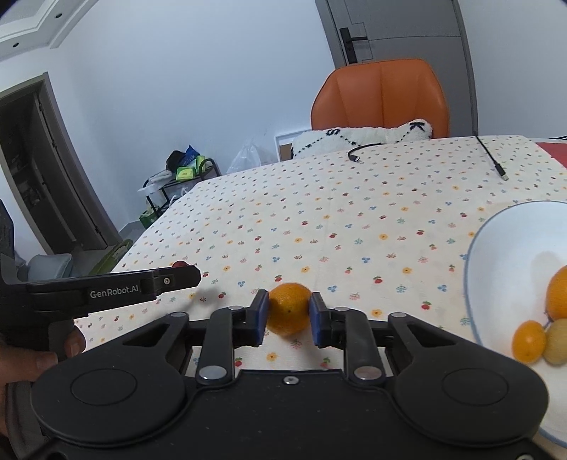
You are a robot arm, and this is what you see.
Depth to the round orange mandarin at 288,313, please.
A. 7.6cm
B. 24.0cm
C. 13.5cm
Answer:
C. 13.5cm
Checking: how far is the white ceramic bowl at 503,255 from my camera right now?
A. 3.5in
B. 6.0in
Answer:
B. 6.0in
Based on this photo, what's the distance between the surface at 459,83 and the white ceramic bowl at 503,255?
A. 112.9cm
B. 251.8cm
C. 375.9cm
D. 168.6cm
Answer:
D. 168.6cm
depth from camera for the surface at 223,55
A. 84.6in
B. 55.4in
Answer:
B. 55.4in
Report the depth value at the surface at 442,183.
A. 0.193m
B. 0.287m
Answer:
B. 0.287m
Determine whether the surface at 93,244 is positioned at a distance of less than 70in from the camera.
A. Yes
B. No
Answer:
B. No
